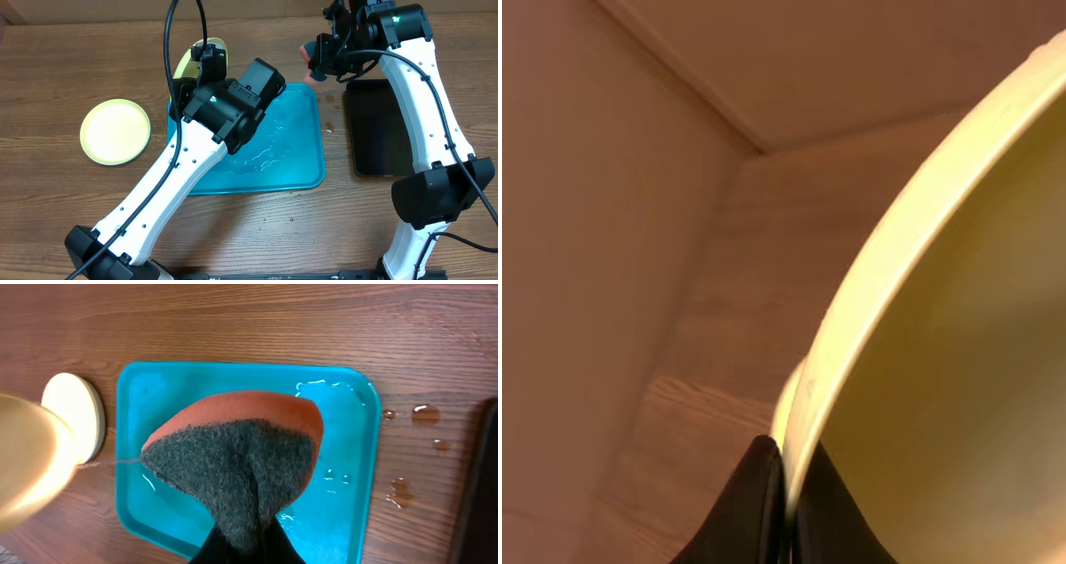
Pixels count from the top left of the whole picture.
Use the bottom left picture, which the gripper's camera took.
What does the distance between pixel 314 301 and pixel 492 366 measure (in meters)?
0.188

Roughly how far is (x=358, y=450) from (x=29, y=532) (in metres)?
0.818

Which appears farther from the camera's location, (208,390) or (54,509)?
(54,509)

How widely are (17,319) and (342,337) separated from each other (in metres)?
0.757

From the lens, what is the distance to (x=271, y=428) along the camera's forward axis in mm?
70

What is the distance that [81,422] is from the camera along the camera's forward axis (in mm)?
508

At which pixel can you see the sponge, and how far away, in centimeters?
[233,439], 7.0 centimeters

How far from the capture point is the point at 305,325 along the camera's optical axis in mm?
309

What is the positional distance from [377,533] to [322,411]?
0.504 feet

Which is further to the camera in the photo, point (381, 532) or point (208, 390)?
point (208, 390)

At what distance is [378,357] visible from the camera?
27.6 centimetres

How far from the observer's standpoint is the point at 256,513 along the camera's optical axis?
7.0cm

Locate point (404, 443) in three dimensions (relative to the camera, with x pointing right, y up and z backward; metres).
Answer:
(0.170, -0.023, -0.270)

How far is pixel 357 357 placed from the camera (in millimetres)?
286

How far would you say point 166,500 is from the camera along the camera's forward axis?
425 mm

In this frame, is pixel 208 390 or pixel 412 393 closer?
pixel 412 393

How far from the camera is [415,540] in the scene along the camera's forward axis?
0.888 feet

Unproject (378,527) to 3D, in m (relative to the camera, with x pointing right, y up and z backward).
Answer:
(0.151, -0.119, -0.286)
